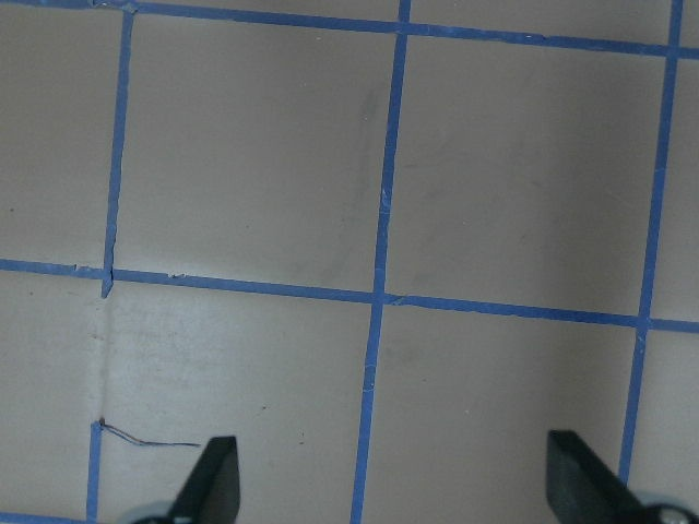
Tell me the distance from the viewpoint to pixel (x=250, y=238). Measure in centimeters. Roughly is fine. about 46 centimeters
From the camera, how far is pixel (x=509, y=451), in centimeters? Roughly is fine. about 46 centimeters
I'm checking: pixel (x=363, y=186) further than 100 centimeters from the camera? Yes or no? no
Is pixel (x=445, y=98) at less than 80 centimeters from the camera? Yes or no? yes
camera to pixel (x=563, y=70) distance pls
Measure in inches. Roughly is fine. about 17 inches
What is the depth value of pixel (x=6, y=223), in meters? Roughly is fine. about 0.46 meters
